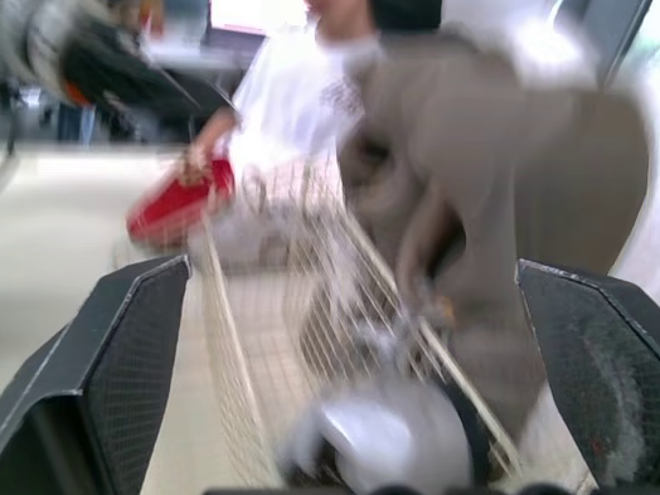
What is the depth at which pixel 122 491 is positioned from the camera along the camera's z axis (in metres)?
0.067

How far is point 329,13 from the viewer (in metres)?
0.822

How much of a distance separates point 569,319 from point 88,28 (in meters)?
0.345

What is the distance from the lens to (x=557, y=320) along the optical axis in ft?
0.293

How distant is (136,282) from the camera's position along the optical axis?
0.250ft

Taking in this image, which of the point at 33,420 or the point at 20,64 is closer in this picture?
the point at 33,420

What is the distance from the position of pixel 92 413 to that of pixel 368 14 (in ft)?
2.909

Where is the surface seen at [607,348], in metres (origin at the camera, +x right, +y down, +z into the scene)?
(0.043, 0.016, 0.075)

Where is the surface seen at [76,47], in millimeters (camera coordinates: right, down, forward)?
(-170, -134, 316)

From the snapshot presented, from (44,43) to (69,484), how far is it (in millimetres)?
343

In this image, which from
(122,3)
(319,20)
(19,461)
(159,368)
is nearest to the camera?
(19,461)

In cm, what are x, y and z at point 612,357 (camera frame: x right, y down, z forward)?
(4.3, 1.7, 7.3)

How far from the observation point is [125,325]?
68 mm

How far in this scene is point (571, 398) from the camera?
0.084 metres

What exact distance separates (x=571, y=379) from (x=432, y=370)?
0.182 m

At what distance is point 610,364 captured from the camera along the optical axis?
0.074 m

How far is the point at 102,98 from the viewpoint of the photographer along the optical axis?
33.3 cm

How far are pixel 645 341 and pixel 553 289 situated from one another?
2.5cm

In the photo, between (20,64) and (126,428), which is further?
(20,64)

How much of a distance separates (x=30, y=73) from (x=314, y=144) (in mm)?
551

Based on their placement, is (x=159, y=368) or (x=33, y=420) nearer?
(x=33, y=420)

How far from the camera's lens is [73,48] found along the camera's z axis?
316 mm

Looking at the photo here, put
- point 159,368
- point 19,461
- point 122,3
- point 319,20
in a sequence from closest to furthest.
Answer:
point 19,461 < point 159,368 < point 122,3 < point 319,20
